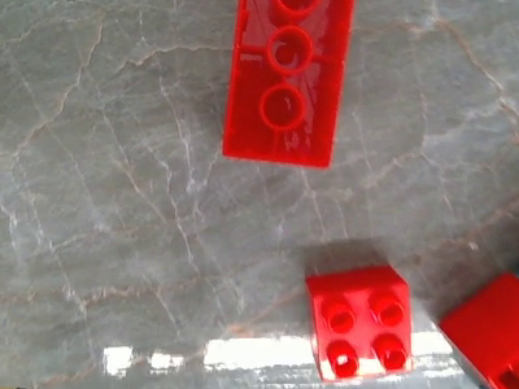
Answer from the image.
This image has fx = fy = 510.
<question>How far into the scene is the small red brick near (360, 322), counting from the camera? Measure in mm. Answer in JSON.</question>
<answer>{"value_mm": 166}</answer>
<question>the depth at the long red brick near (291, 38)? Measure in mm. Answer in JSON.</question>
<answer>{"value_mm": 144}</answer>
<question>In this image, is the small red brick near (360, 322) narrower than 70 mm? Answer in JSON.</question>
<answer>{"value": true}</answer>
